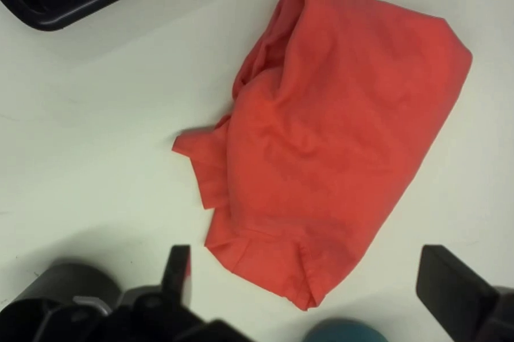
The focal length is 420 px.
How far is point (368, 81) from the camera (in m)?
0.326
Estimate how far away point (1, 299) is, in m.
0.496
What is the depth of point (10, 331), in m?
0.405
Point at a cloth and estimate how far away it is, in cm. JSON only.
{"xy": [306, 159], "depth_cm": 35.8}
